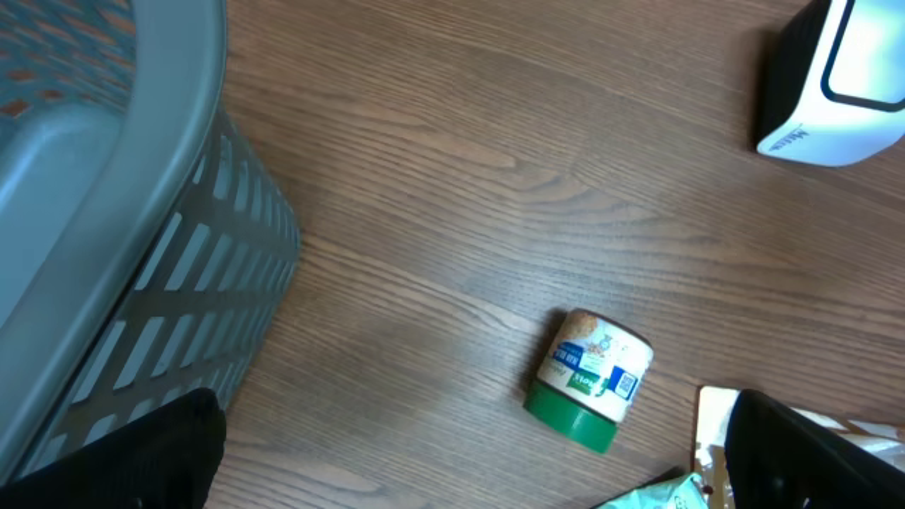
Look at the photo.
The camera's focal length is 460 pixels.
* **the grey slatted plastic basket near [187, 275] horizontal side vs hand:** left
* **the jar near [586, 383] horizontal side vs hand:** right
* **forward gap from the fingertips along the gripper's pointing direction to the grey slatted plastic basket near [187, 275]:** 7.6 cm
